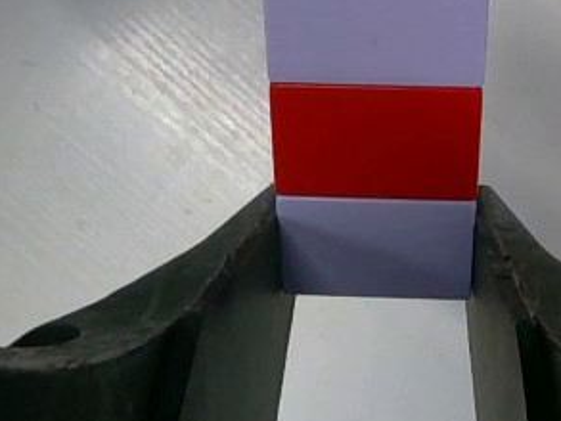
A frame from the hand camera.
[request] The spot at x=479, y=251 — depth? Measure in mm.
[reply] 119 mm or so.
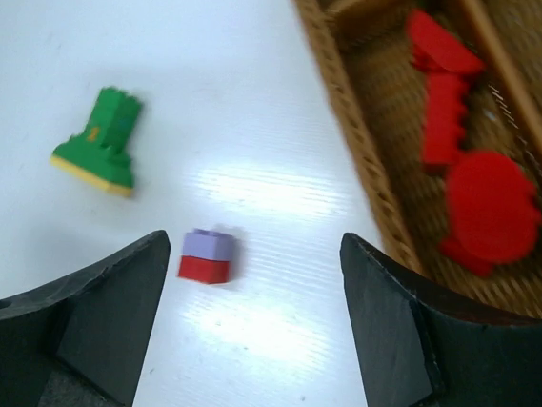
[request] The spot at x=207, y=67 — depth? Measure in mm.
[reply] 370 mm or so.
